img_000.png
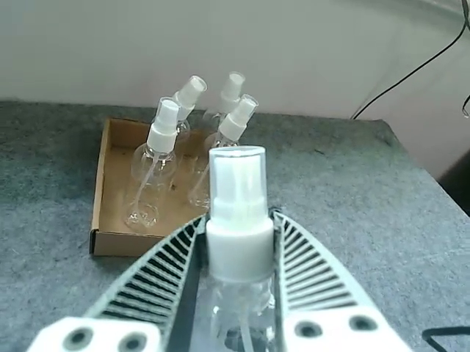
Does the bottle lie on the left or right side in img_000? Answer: Left.
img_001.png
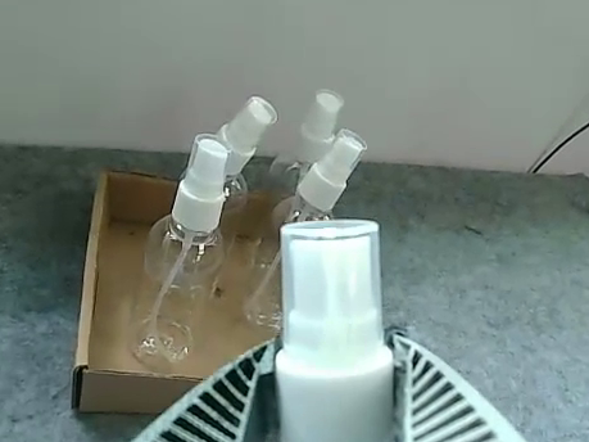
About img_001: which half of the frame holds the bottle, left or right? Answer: Left.
